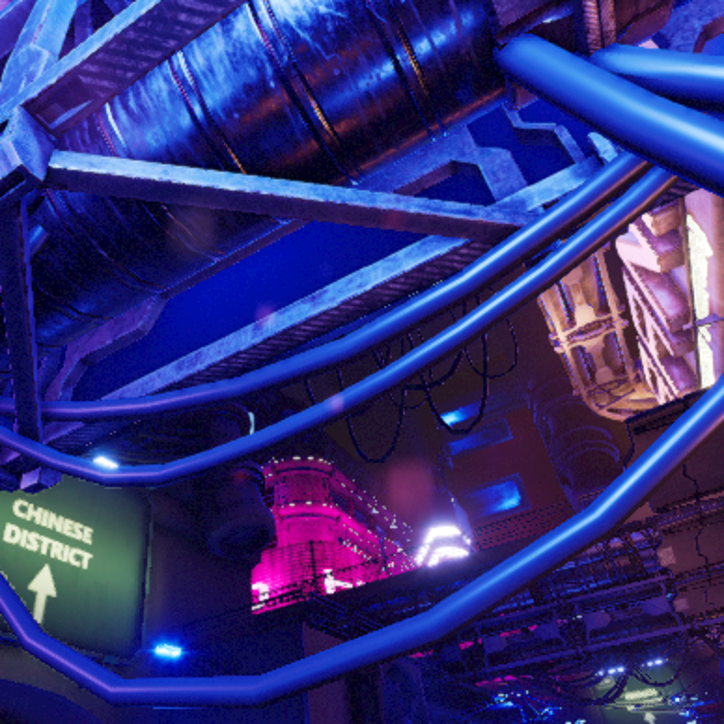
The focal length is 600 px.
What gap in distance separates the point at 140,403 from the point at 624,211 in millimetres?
2890

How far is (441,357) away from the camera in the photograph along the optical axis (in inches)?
109

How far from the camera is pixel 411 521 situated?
73.2m

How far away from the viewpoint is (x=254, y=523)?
823 inches

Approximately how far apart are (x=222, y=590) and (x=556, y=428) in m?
55.0

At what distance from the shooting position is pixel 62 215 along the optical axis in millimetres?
3204

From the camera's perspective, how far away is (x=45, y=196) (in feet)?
10.5

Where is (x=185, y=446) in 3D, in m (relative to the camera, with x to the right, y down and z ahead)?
(-6.77, 3.22, 22.08)

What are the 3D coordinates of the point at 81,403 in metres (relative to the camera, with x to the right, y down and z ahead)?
(-1.99, 0.30, 4.03)

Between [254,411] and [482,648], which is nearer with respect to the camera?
[482,648]

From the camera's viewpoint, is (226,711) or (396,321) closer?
(396,321)

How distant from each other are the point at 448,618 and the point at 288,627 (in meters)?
17.1

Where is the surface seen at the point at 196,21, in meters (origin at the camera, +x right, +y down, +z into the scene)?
(-0.68, -1.39, 2.39)

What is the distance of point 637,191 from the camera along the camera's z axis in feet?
8.84

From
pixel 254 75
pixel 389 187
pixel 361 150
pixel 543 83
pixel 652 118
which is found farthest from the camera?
pixel 389 187

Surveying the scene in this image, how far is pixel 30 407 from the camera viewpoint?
378 centimetres

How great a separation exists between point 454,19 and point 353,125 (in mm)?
640

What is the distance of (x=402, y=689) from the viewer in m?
21.0

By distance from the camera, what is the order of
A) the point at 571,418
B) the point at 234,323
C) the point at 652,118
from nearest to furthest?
the point at 652,118 → the point at 234,323 → the point at 571,418

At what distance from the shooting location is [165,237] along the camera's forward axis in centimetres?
334

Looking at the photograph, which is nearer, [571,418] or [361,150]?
[361,150]

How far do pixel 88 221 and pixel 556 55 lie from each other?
2.47m

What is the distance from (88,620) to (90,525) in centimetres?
270
